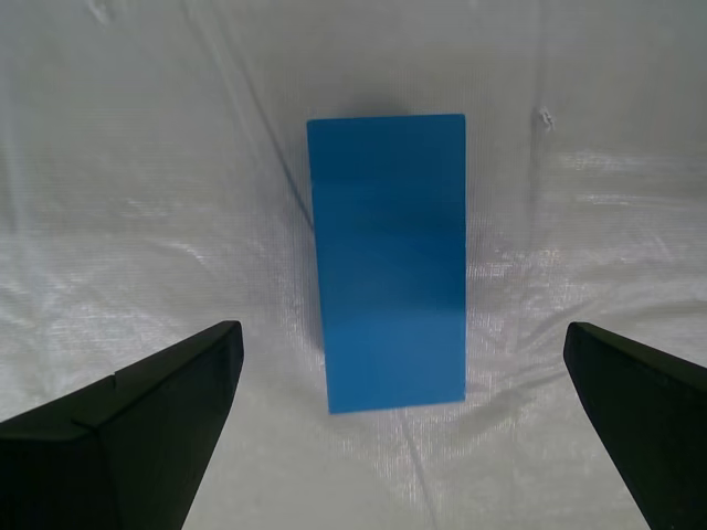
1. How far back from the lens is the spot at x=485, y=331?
6.4 inches
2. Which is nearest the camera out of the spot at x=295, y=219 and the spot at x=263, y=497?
the spot at x=295, y=219
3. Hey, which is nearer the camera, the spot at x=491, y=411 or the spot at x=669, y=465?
the spot at x=669, y=465
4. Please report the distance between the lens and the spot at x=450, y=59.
5.4 inches
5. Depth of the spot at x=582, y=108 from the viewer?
5.7 inches
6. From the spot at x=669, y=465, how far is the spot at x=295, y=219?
4.5 inches
